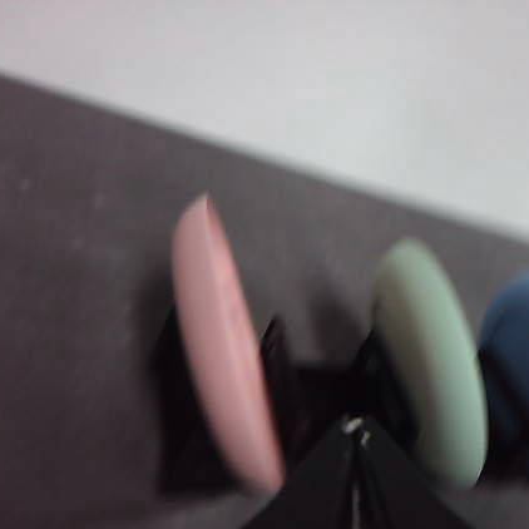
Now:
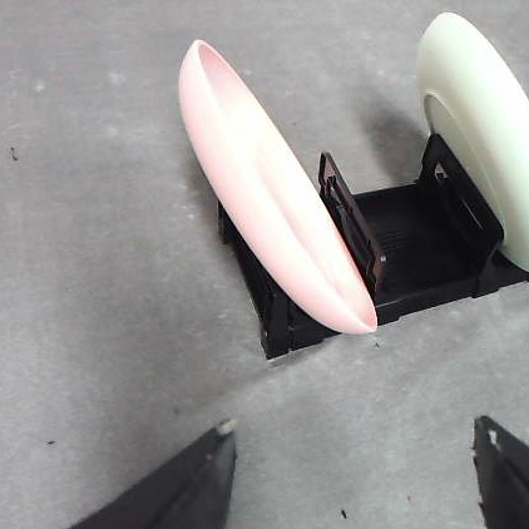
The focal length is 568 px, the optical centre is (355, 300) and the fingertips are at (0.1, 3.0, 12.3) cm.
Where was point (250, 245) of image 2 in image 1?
[196, 369]
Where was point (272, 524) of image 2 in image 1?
out of view
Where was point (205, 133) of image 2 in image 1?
[191, 269]
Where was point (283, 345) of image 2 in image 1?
[182, 482]
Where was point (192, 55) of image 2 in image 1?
[200, 206]
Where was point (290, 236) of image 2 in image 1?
[238, 373]
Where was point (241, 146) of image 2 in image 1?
[218, 288]
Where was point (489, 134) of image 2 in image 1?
[428, 341]
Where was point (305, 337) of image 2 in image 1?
[206, 480]
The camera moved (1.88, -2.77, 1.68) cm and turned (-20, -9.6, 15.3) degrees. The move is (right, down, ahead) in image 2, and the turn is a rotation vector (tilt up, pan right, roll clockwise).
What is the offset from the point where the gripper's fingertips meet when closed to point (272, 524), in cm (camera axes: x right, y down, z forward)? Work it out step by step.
In image 1: out of view, so can't triangulate
Estimated depth: about 33.9 cm
Right of the camera = (x - centre x) * depth / focal length = (272 - 355) * 33.9 / 568 = -5.0 cm
Down from the camera = (y - centre y) * depth / focal length = (524 - 300) * 33.9 / 568 = 13.4 cm
Offset = (right, down, depth) - fingertips = (-5.0, 13.4, 33.9) - (0.1, 3.0, 12.3) = (-5.1, 10.4, 21.6) cm
If I closed now, would that point be between the fingertips? no
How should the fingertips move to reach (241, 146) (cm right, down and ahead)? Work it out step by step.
In image 1: (218, 288)
Lens distortion: small
With the camera's turn undone = (218, 288) rotated by (20, 9.6, -15.3) degrees = (285, 111)
Parallax in x = 285 - 241 = 44 px
Pixels from centre = 285 - 355 = -70 px
Depth = (focal length * move right - pixels from centre * move ahead) / parallax = (568 * 1.88 - (-70) * 1.68) / 44 = (1067.84 - (-117.6)) / 44 = 1185.44 / 44 = 26.9 cm
Right of the camera = (x - centre x) * depth / focal length = (241 - 355) * 26.9 / 568 = -5.4 cm
Down from the camera = (y - centre y) * depth / focal length = (146 - 300) * 26.9 / 568 = -7.3 cm
Offset = (right, down, depth) - fingertips = (-5.4, -7.3, 26.9) - (0.1, 3.0, 12.3) = (-5.5, -10.3, 14.6) cm
If I closed now, would that point be between the fingertips? no
